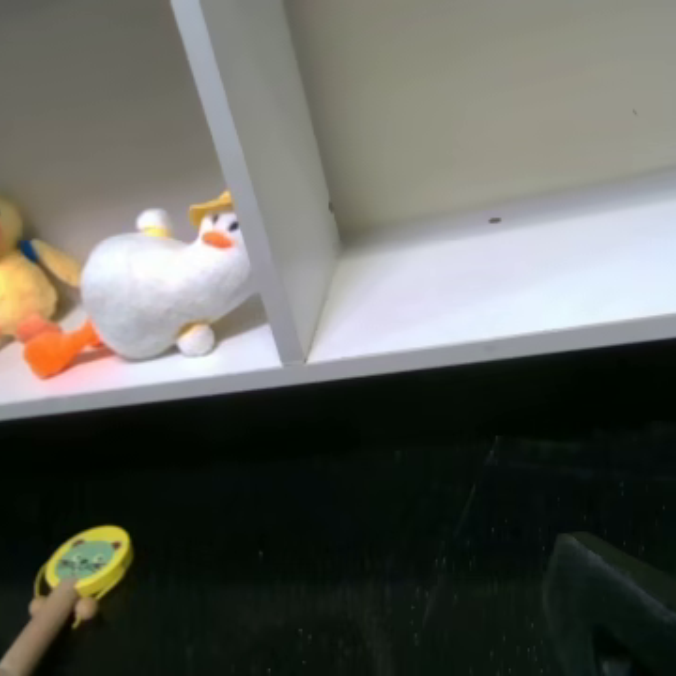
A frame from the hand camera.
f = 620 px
Query: If this image were spun half a turn, would the gripper appear left of the white goose plush?
Result: yes
Query: Placing cropped thumbnails of the yellow plush duck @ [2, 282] and the white goose plush side by side in their original left-to-right order, which would be at the left end, the white goose plush or the yellow plush duck?
Result: the yellow plush duck
Query: Tearing strips off a print of this image starting at its bottom, which of the white goose plush or the wooden handle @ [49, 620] is torn away first?
Result: the wooden handle
Query: Suppose someone insists the yellow plush duck is not farther from the camera than the wooden handle. Are they right or wrong?
Result: wrong
Query: Suppose the image is mirrored top-to-bottom; is the yellow plush duck then positioned higher in it than the wooden handle?
Result: no
Query: Which statement about distance from the camera is true: the wooden handle is nearer or the yellow plush duck is nearer?
Result: the wooden handle is nearer
